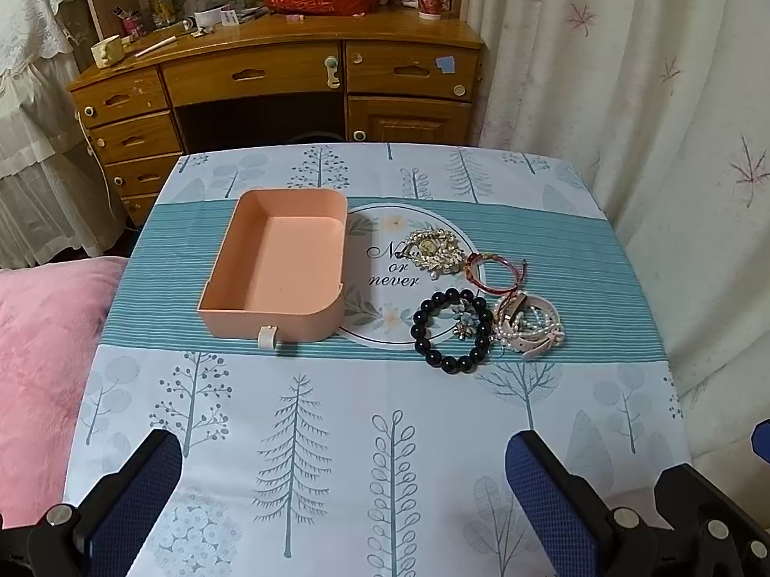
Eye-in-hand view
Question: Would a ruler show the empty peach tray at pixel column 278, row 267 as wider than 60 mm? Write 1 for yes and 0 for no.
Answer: 1

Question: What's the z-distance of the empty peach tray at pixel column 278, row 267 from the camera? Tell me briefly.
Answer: Maybe 423 mm.

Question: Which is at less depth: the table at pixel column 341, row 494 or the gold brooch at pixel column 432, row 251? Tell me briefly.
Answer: Should be the table.

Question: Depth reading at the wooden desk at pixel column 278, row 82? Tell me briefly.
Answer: 851 mm or so.

